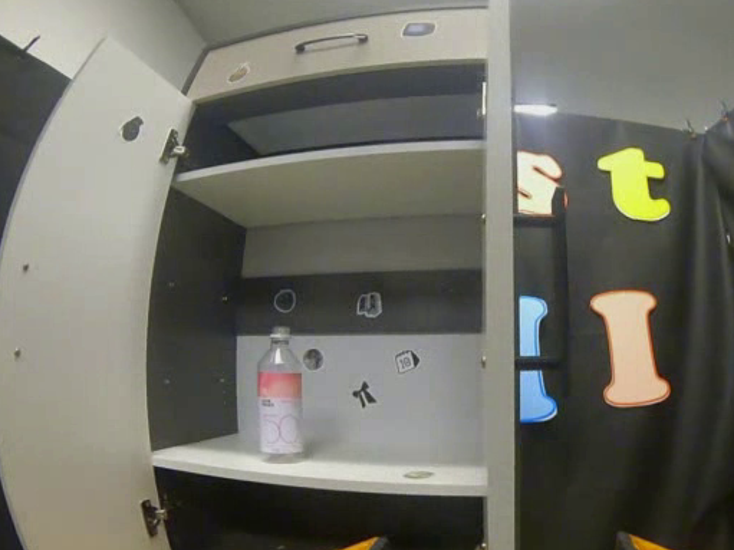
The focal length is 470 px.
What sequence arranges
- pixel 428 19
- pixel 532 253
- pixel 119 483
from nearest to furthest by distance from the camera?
pixel 119 483, pixel 428 19, pixel 532 253

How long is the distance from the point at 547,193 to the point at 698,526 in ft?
3.364

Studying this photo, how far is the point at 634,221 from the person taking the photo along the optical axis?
1038mm

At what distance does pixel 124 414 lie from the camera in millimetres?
530

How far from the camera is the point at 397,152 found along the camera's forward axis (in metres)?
0.580

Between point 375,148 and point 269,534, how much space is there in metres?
0.734

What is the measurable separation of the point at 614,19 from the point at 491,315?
76.27 inches

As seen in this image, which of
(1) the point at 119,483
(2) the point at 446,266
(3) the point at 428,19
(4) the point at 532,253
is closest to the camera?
(1) the point at 119,483

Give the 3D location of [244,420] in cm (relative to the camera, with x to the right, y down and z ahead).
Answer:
(-24.3, 29.3, 81.1)

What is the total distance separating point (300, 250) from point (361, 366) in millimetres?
274

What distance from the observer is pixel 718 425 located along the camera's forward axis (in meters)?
0.775

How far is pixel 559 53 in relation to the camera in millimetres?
1523

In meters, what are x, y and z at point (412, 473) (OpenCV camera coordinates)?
(0.049, 0.285, 0.536)

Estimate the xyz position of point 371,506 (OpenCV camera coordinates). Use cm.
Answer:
(-1.4, 45.5, 72.1)

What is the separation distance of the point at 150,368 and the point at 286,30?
0.633 m

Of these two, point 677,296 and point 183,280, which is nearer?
point 183,280

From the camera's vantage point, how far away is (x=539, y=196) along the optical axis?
42.79 inches

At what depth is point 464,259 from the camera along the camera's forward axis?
795 mm

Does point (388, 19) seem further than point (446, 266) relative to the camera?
No

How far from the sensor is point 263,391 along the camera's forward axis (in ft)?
1.963

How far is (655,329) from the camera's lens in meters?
0.908

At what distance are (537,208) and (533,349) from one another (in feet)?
1.340

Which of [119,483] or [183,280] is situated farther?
[183,280]
